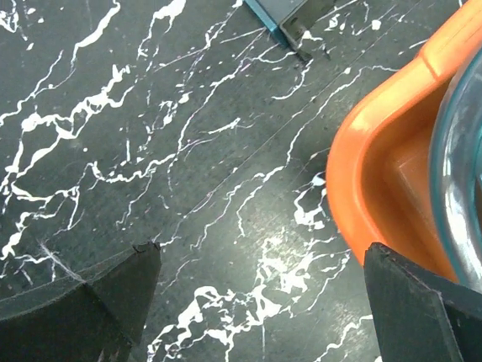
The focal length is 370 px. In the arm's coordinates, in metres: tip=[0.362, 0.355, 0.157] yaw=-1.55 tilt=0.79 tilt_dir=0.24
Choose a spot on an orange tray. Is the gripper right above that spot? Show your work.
Orange tray: at (397, 168)
Spot straight below the gripper: (304, 210)
Gap right in the picture ≈ 0.069 m
Gap up in the picture ≈ 0.033 m
Picture right, in the arm's axes = (cos(yaw), sin(yaw)) = (cos(-1.55), sin(-1.55)) = (0.021, -1.000)
Picture up, in the arm's axes = (-sin(yaw), cos(yaw)) = (1.000, 0.021)
Move = gap right · picture right + gap up · picture up = 0.069 · (0.021, -1.000) + 0.033 · (1.000, 0.021) = (0.034, -0.068) m
New position = tip + move = (0.362, 0.355) + (0.034, -0.068) = (0.396, 0.287) m
Length of the move = √(0.034² + (-0.068)²) = 0.076 m
Lined up (within 0.02 m)? 0.076 ≥ 0.02, so no
